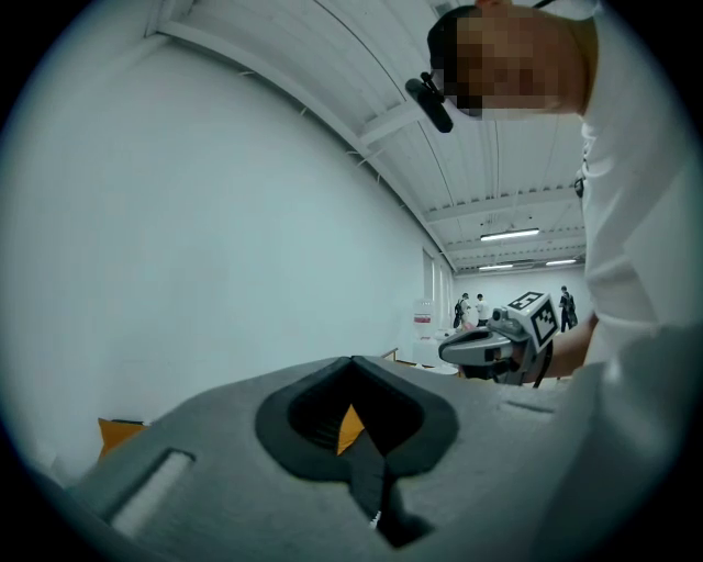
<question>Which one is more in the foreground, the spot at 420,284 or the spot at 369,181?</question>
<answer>the spot at 369,181</answer>
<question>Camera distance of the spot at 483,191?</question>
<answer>roughly 1.83 m</answer>
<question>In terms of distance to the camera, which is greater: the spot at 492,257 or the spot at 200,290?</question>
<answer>the spot at 492,257</answer>
